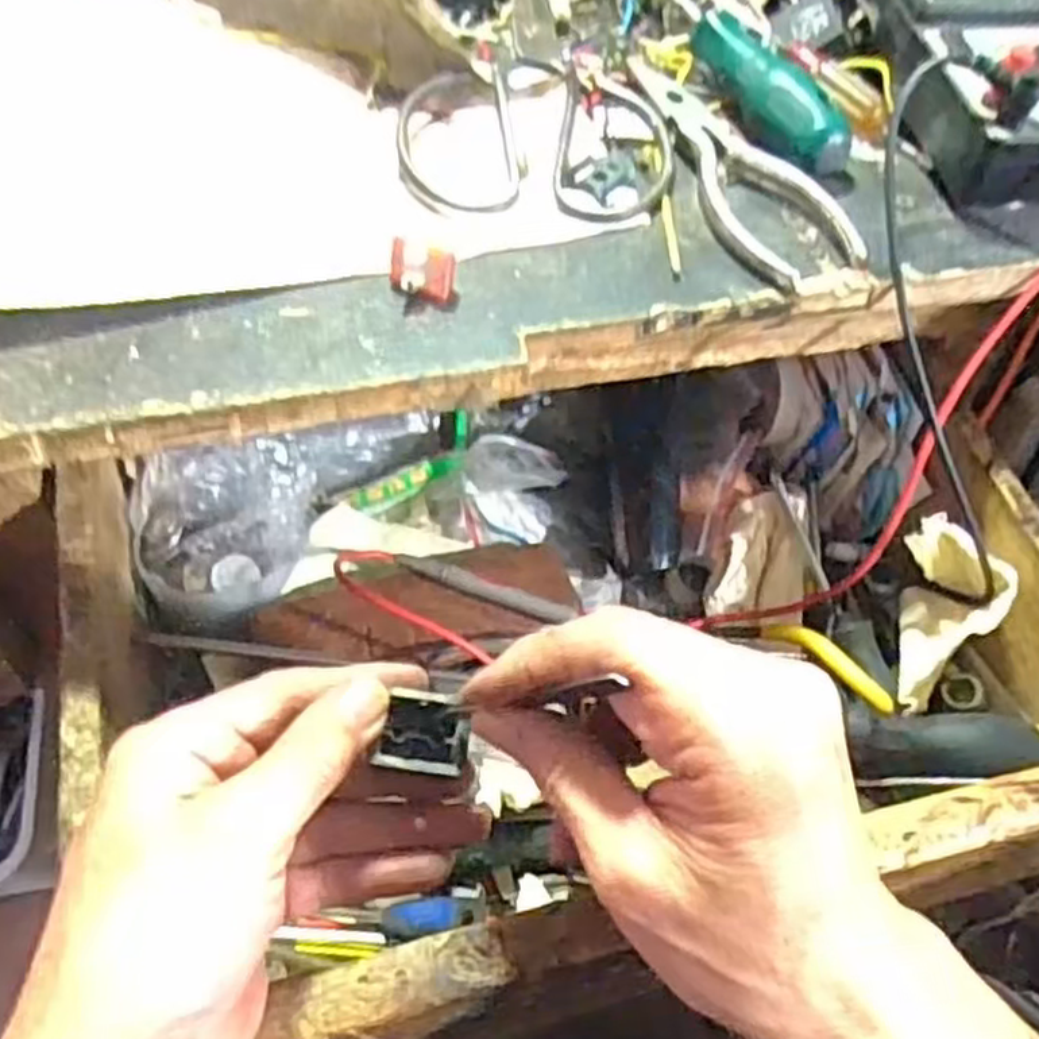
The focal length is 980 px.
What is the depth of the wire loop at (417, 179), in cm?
39.7
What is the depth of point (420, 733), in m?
0.308
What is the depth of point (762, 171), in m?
0.396
